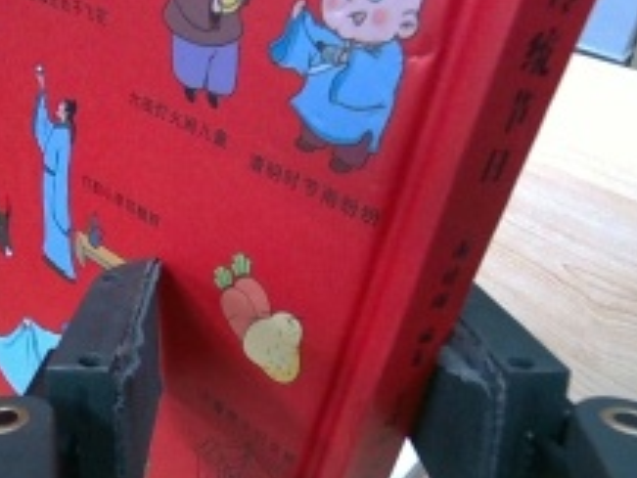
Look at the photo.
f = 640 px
Operator: Would pixel (341, 400) be more than 180 mm from the camera in this shot?
Robot: No.
Operator: Measure the straight-line distance from pixel (206, 121) to pixel (521, 420).
Robot: Approximately 50 mm.
Operator: Measure pixel (339, 412) to pixel (494, 347), straight line.
Robot: Approximately 19 mm.
